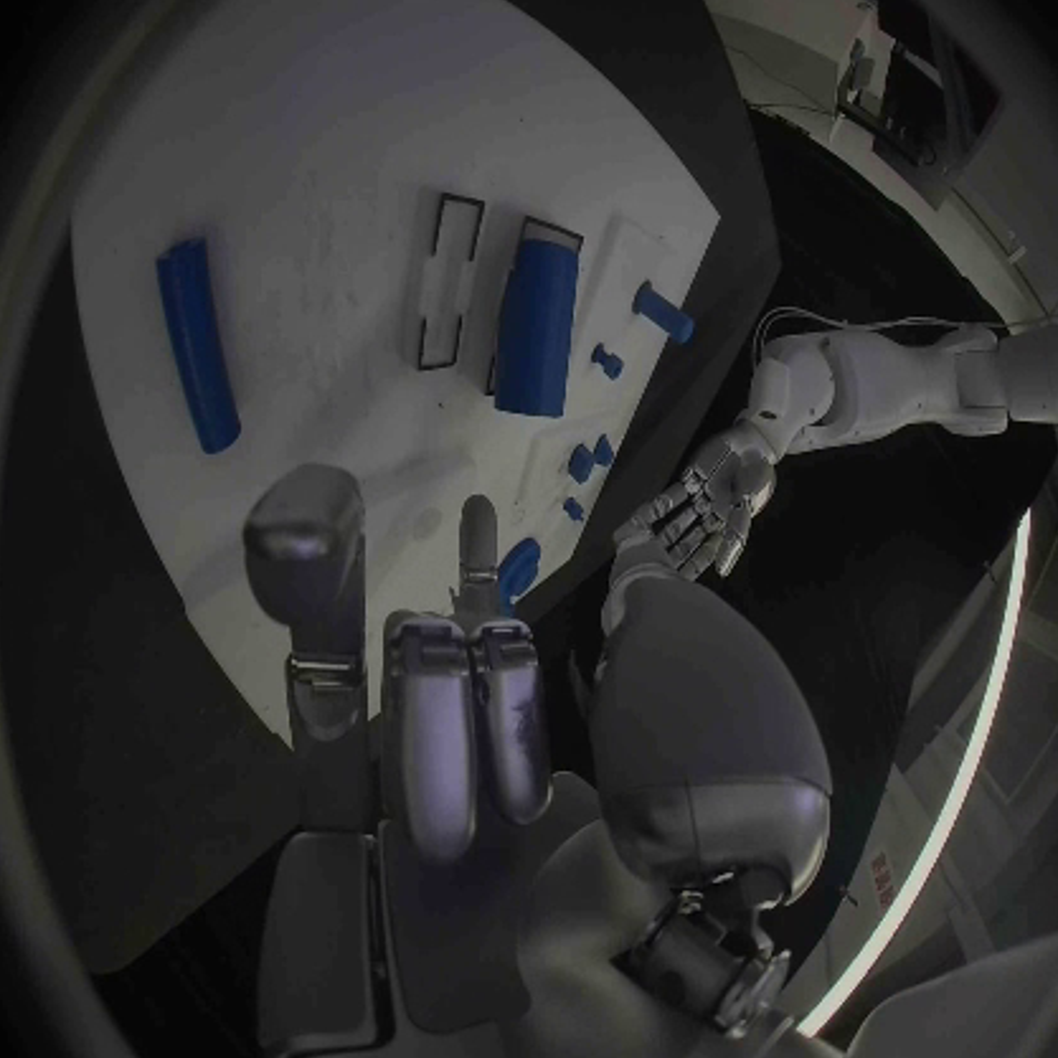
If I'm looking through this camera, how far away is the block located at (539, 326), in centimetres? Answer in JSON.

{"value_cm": 12.5}

